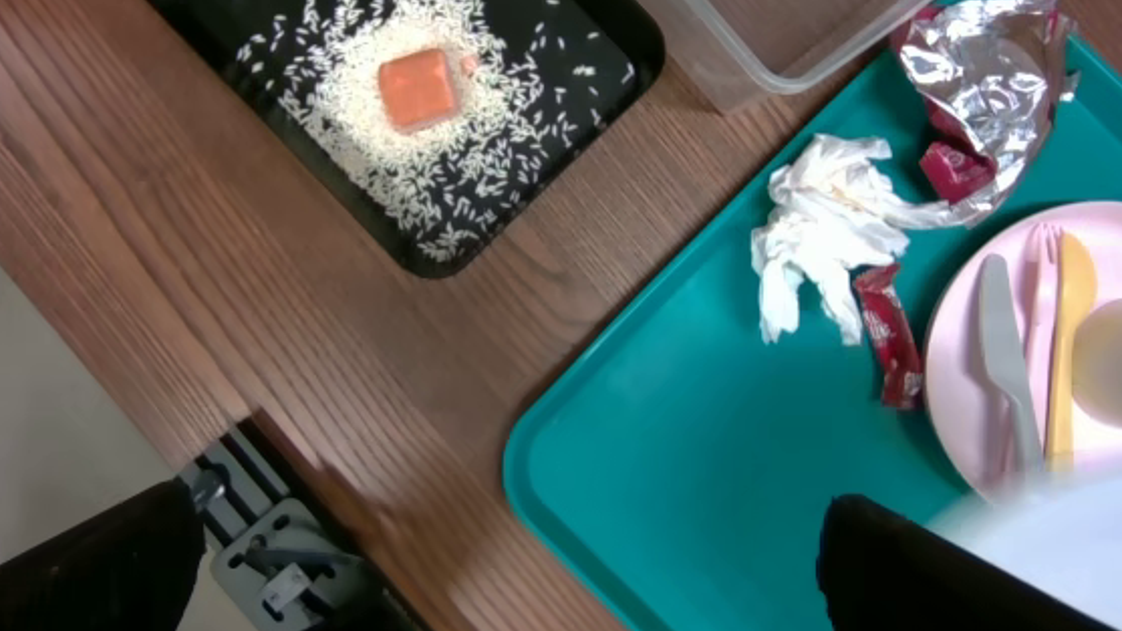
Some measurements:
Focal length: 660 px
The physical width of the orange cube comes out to 4.0 cm.
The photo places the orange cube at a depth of 35.9 cm.
